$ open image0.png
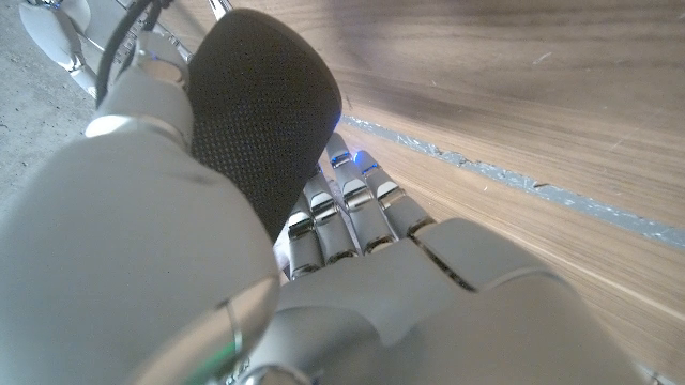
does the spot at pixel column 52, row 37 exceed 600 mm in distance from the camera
No.
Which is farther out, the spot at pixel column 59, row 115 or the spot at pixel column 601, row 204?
The spot at pixel column 59, row 115.
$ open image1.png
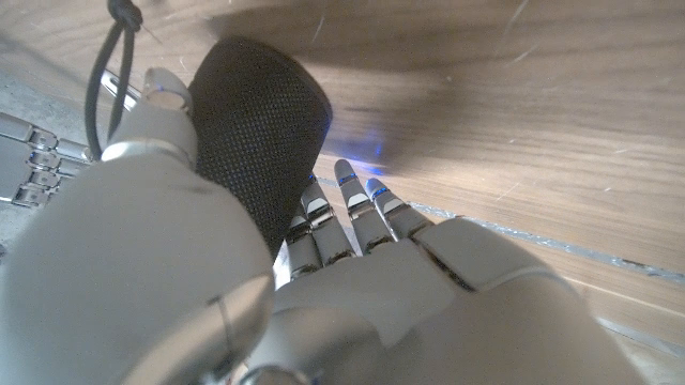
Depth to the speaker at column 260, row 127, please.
105 mm.
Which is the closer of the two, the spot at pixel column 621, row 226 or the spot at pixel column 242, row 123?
The spot at pixel column 242, row 123.
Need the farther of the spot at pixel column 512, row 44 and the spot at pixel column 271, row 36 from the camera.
The spot at pixel column 271, row 36.
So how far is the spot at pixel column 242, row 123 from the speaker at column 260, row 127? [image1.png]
8 mm.
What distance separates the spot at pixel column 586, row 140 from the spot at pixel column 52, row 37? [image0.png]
512 mm.
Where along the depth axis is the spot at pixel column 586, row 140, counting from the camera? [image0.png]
139 mm.
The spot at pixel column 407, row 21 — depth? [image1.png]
81 mm.
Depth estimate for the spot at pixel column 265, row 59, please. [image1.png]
109 mm.
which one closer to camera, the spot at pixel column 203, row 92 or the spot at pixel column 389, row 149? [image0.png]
The spot at pixel column 203, row 92.
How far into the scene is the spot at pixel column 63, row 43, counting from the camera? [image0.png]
283 mm.
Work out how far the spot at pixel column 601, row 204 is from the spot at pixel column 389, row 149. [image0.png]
188 mm.
